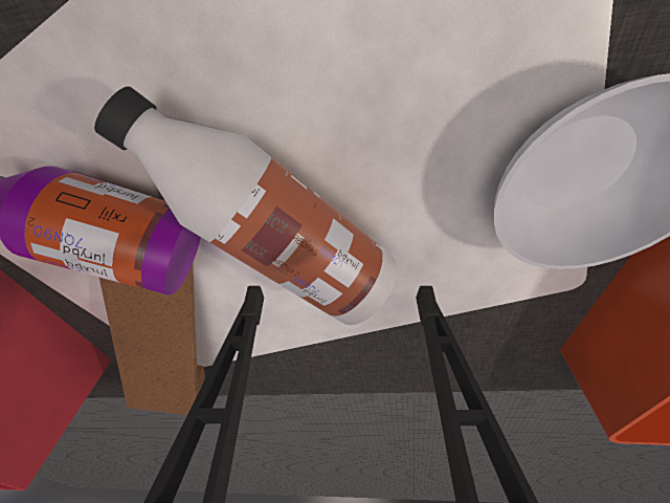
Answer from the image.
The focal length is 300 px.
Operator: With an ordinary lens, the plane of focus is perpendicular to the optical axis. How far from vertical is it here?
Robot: Approx. 49°.
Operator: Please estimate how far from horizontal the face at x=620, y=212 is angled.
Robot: Approx. 47°.
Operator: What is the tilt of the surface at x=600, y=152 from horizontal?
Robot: Approx. 0°.
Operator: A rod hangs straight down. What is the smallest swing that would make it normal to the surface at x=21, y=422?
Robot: Approx. 90°.
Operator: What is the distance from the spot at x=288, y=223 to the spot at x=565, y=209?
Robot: Approx. 194mm.
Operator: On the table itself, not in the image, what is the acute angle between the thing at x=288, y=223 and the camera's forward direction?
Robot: Approx. 51°.
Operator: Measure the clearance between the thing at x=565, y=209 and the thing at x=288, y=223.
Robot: Approx. 67mm.
